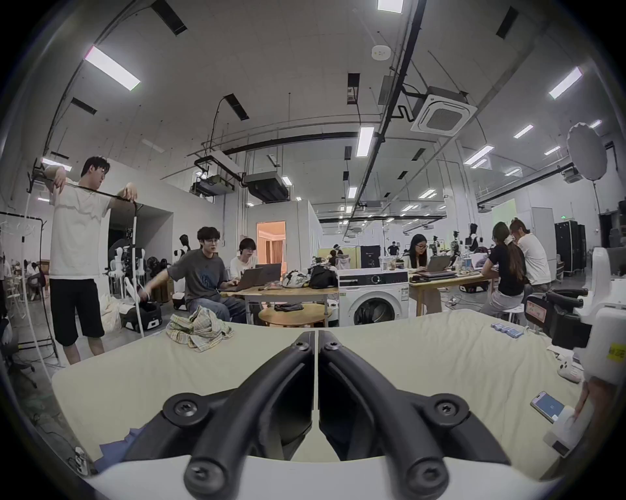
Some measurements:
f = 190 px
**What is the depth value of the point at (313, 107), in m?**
approx. 4.229 m

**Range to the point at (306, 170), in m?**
approx. 7.541 m

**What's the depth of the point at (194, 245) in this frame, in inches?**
approx. 185.4 in

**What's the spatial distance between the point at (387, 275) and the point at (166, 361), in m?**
approx. 1.499 m

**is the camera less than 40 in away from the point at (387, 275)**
no

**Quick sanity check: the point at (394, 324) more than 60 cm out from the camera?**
yes

